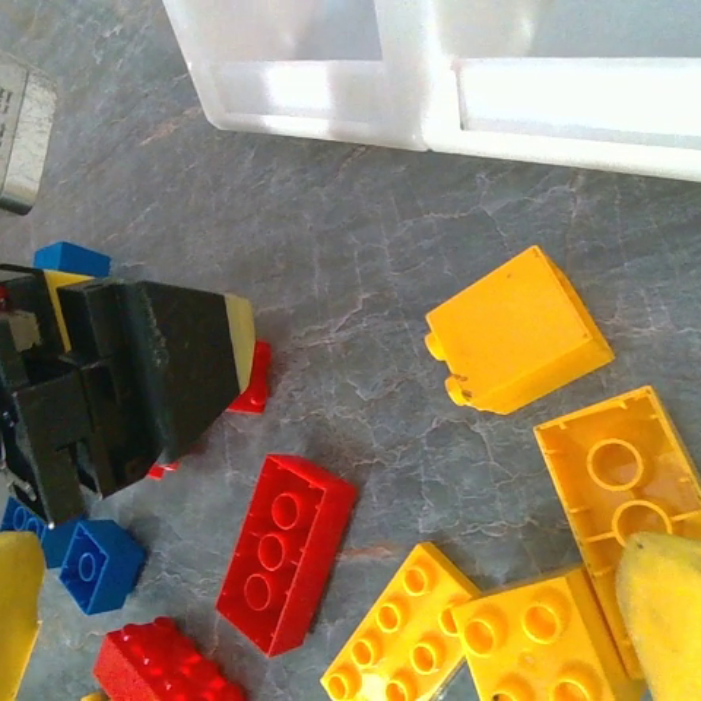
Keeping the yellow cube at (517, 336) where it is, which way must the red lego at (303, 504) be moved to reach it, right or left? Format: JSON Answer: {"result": "right"}
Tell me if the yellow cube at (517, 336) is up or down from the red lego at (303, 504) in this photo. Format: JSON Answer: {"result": "up"}
